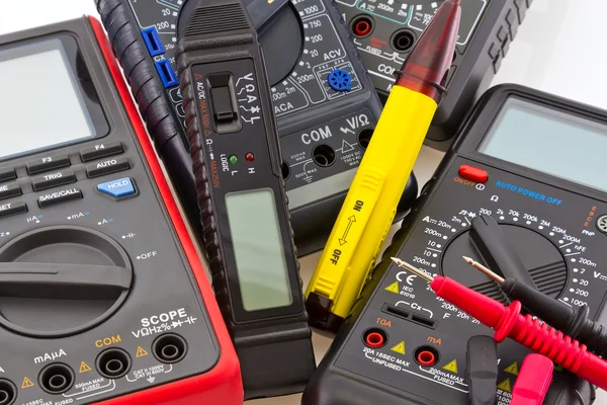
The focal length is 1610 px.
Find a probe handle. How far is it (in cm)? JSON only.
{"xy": [540, 305], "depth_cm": 54.1}
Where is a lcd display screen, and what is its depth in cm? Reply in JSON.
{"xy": [258, 249], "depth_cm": 56.1}
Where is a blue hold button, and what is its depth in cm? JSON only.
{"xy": [117, 187], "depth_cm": 57.0}
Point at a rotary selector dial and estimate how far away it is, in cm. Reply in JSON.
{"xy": [528, 253], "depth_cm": 57.9}
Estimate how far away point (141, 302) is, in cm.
54.8
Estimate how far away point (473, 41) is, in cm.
64.8
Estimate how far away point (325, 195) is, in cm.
61.0
